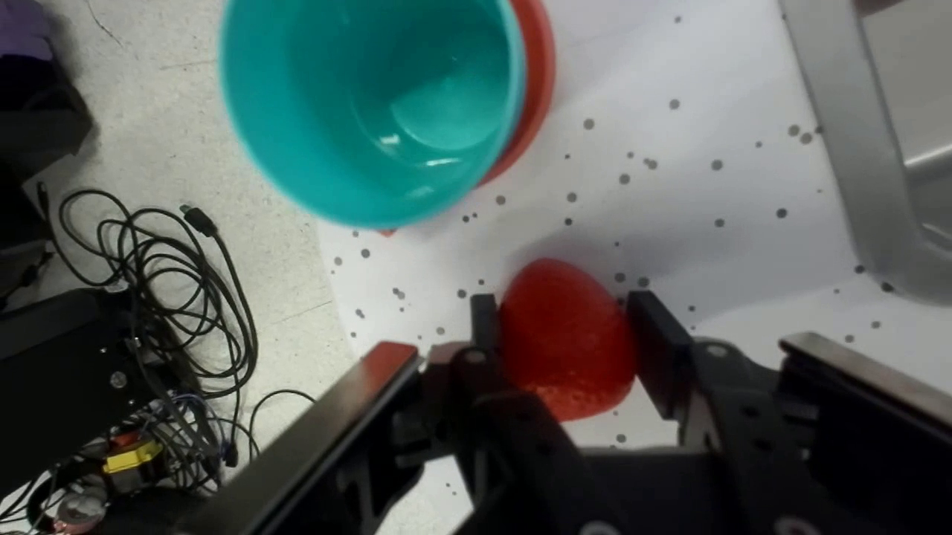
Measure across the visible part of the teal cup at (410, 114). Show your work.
Actual span ≈ 4.8 cm
Endpoints: (228, 114), (519, 114)
Apparent span = 519 - 228 = 291 px
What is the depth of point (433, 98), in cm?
14.9
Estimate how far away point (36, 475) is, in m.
0.708
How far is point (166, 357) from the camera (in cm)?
87.7
